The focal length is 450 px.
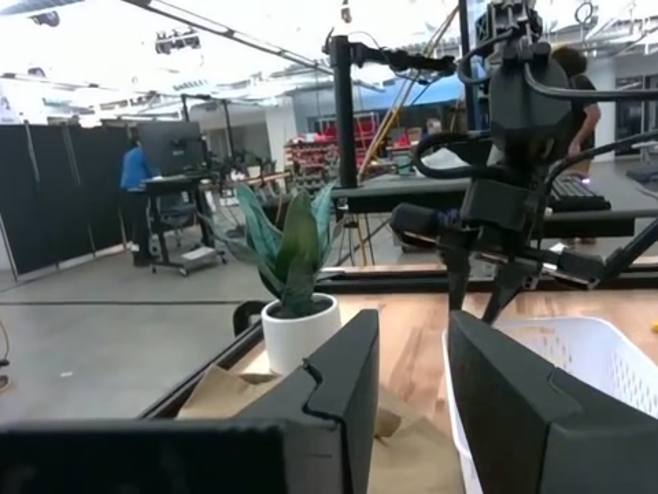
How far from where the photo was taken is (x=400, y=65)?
3.884 ft

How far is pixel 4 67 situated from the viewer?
176.30 inches

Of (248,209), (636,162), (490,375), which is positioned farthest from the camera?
(636,162)

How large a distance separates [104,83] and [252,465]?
18.406 ft

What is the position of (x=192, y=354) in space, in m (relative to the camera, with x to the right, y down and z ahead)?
(-0.719, 0.574, 2.436)

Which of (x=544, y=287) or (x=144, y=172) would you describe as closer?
(x=544, y=287)

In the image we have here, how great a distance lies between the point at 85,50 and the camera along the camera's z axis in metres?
4.74

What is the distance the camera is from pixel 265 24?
4.54 meters

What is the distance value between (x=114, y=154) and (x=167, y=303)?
2150mm

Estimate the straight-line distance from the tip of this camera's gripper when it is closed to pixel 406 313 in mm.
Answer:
591

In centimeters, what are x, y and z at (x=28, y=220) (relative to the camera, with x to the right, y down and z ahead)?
(-263.8, -23.4, 417.4)

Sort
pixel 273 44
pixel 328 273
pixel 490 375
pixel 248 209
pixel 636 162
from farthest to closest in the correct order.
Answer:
pixel 273 44
pixel 636 162
pixel 328 273
pixel 248 209
pixel 490 375

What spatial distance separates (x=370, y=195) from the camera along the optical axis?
114.9 cm

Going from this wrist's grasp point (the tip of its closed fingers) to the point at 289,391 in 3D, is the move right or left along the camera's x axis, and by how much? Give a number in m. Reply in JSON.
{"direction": "left", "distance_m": 0.027}

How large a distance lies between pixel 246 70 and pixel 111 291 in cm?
261.2

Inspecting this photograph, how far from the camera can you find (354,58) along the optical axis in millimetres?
1124

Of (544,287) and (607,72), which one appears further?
(607,72)

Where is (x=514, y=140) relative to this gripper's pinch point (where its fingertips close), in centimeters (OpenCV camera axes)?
(12.4, -10.3, 22.6)

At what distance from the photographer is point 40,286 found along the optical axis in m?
4.29

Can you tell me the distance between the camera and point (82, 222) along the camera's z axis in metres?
4.52

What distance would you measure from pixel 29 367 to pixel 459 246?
9.443 feet

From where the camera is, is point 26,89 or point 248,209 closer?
point 248,209

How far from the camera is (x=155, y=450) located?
0.04m

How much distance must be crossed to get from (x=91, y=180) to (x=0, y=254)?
3.237 feet

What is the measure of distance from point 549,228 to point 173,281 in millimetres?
3424

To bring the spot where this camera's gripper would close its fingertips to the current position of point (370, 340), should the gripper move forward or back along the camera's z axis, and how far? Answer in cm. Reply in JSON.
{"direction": "back", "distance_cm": 2.2}

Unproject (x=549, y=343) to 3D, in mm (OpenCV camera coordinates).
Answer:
(207, 91, 397)
